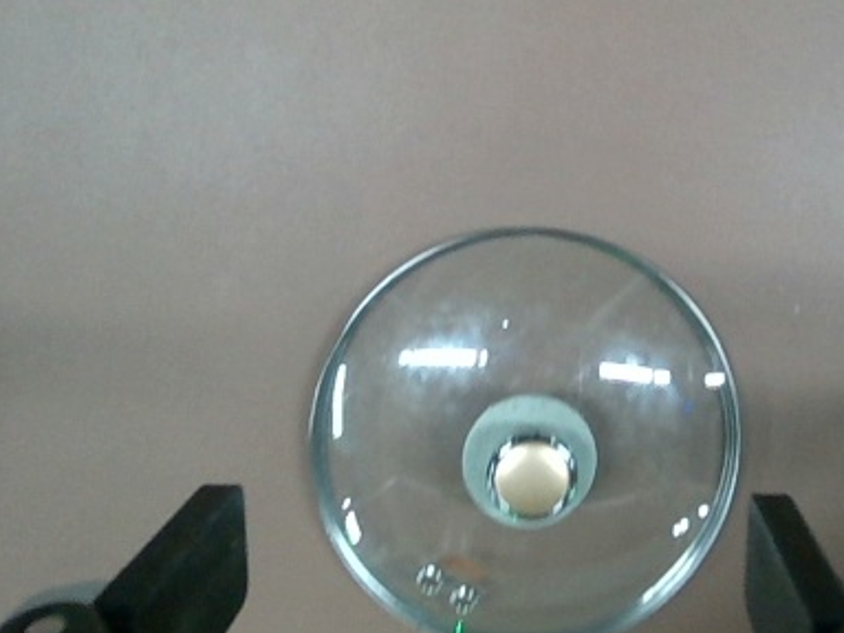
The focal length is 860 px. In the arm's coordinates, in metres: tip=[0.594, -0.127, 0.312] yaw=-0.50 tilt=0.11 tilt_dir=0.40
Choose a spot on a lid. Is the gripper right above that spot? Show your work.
Lid: pixel (521, 318)
Where the gripper would land: (496, 328)
Gap right in the image ≈ 0.014 m
Gap up in the image ≈ 0.005 m
Image right, in the arm's axes = (cos(yaw), sin(yaw)) = (cos(-0.50), sin(-0.50)) = (0.878, -0.479)
Image up, in the arm's axes = (-sin(yaw), cos(yaw)) = (0.479, 0.878)
Move = gap right × image right + gap up × image up = 0.014 × (0.878, -0.479) + 0.005 × (0.479, 0.878) = (0.015, -0.002) m
Goal = tip + move = (0.594, -0.127) + (0.015, -0.002) = (0.609, -0.129) m
Length of the move = √(0.015² + (-0.002)²) = 0.015 m
Lined up (within 0.02 m)? 0.015 < 0.02, so yes
